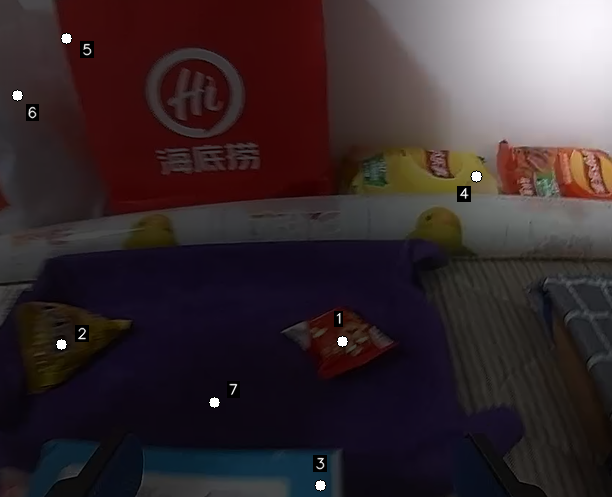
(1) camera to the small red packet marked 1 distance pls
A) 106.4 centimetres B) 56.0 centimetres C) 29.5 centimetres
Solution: C) 29.5 centimetres
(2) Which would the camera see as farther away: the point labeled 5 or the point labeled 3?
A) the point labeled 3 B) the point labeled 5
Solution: B) the point labeled 5
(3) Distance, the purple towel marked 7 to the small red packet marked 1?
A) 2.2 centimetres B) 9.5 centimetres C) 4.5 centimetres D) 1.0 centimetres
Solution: B) 9.5 centimetres
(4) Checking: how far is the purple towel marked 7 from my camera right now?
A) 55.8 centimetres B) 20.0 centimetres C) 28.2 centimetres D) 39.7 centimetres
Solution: C) 28.2 centimetres
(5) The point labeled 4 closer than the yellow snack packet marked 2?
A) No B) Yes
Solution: A) No
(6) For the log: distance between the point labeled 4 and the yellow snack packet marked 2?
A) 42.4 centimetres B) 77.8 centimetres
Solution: A) 42.4 centimetres
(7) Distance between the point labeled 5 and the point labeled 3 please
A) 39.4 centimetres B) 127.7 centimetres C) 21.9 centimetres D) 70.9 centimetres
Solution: A) 39.4 centimetres
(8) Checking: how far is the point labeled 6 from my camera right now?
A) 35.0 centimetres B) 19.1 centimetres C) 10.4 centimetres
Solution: A) 35.0 centimetres
